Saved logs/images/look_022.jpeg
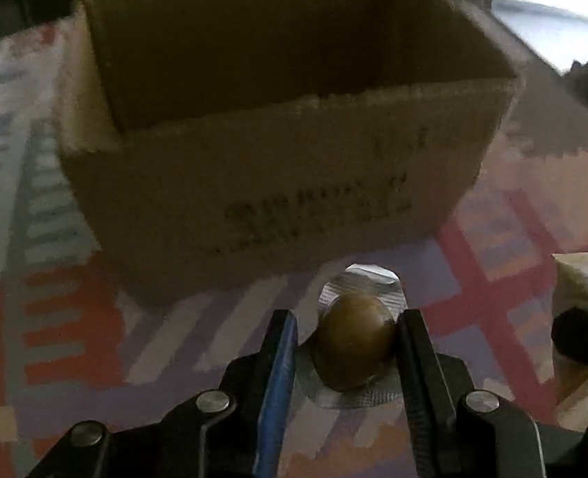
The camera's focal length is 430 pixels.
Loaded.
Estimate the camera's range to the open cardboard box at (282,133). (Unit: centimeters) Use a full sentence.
The scene depth at the open cardboard box at (282,133) is 17.2 cm.
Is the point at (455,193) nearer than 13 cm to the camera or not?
no
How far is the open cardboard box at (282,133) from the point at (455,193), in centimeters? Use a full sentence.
The distance separating the open cardboard box at (282,133) and the point at (455,193) is roughly 14.6 cm.
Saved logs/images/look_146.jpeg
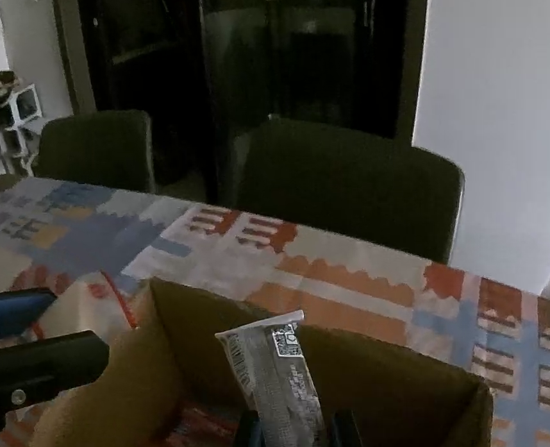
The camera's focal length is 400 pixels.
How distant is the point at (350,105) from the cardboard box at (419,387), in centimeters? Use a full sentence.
Between the cardboard box at (419,387) and the point at (350,105), the distance is 124.7 cm.
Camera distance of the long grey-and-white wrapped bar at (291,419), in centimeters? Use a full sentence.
Along the camera's viewing axis, the long grey-and-white wrapped bar at (291,419) is 10.5 cm out.
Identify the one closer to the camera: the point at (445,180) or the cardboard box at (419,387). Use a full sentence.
Of the cardboard box at (419,387) and the point at (445,180), the one nearer the lens is the cardboard box at (419,387).
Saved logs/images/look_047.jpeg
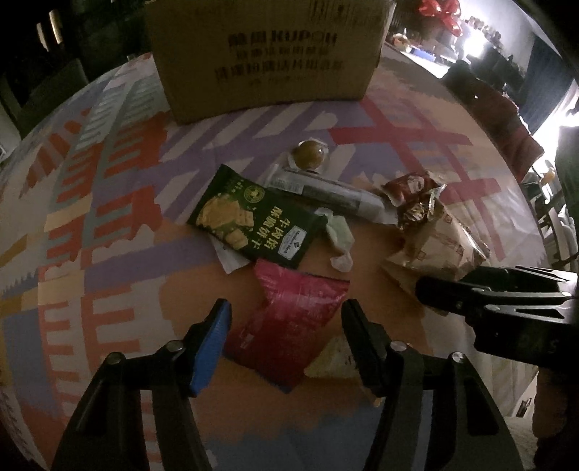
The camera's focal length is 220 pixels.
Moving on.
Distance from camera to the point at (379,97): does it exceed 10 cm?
yes
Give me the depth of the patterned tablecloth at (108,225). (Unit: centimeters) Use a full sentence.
Relative to the camera, the patterned tablecloth at (108,225) sits at a depth of 15.5 cm.
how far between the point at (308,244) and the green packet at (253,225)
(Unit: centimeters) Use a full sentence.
The direct distance between the point at (308,244) and the green packet at (253,225) works out to 3.7 cm.
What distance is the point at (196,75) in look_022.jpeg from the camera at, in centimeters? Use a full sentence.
Measured from the camera, the point at (196,75) in look_022.jpeg is 29.2 cm away.
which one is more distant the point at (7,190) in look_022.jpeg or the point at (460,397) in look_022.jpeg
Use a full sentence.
Between the point at (7,190) in look_022.jpeg and the point at (460,397) in look_022.jpeg, the more distant from the lens is the point at (7,190) in look_022.jpeg.
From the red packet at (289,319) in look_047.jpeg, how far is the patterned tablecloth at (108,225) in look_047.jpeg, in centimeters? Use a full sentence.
Going straight from the red packet at (289,319) in look_047.jpeg to the patterned tablecloth at (108,225) in look_047.jpeg covers 18.0 cm.
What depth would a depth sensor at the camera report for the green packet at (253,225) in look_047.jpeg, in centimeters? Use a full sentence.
From the lens, the green packet at (253,225) in look_047.jpeg is about 13.9 cm away.
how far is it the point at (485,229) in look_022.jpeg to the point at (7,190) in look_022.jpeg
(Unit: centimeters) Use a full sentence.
The distance separating the point at (485,229) in look_022.jpeg and the point at (7,190) in look_022.jpeg is roughly 41.4 cm.
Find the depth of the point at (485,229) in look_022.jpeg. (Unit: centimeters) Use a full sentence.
The distance from the camera to the point at (485,229) in look_022.jpeg is 32.1 cm.
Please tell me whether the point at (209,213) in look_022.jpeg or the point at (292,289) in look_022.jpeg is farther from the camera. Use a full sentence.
Depth comparison of the point at (209,213) in look_022.jpeg and the point at (292,289) in look_022.jpeg: the farther is the point at (292,289) in look_022.jpeg.
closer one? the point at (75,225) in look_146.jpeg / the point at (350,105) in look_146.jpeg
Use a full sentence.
Depth-wise, of the point at (75,225) in look_146.jpeg and the point at (350,105) in look_146.jpeg, the nearer is the point at (75,225) in look_146.jpeg.
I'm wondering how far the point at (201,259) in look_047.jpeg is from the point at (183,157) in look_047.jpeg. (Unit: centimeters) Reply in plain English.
Straight-line distance, the point at (183,157) in look_047.jpeg to the point at (201,259) in look_047.jpeg: 10.5 cm.
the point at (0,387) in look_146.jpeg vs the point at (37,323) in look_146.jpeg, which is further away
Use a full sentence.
Of the point at (0,387) in look_146.jpeg and the point at (37,323) in look_146.jpeg, the one with the larger depth is the point at (37,323) in look_146.jpeg.
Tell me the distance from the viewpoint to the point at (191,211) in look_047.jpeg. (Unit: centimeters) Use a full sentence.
The range from the camera to the point at (191,211) in look_047.jpeg is 16.3 cm.
